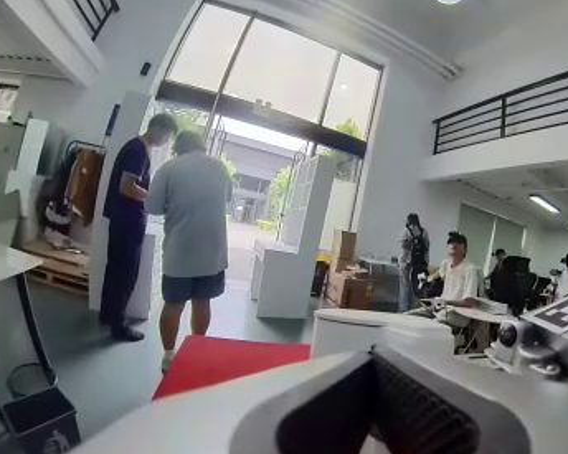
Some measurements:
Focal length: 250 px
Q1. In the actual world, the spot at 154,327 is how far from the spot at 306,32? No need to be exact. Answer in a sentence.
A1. Between the spot at 154,327 and the spot at 306,32, the distance is 4.3m.

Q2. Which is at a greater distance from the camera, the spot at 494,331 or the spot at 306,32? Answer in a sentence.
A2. Of the spot at 494,331 and the spot at 306,32, the more distant from the viewpoint is the spot at 306,32.

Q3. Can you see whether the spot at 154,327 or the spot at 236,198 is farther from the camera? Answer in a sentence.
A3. Seen from the camera, of the spot at 154,327 and the spot at 236,198 the further one is the spot at 236,198.

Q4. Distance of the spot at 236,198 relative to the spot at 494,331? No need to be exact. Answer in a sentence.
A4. Measured in 3D, the distance from the spot at 494,331 to the spot at 236,198 is 3.5m.

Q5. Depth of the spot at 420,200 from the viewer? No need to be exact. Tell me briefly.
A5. The spot at 420,200 lies at roughly 3.6m from the camera.

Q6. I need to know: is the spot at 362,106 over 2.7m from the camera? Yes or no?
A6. Yes

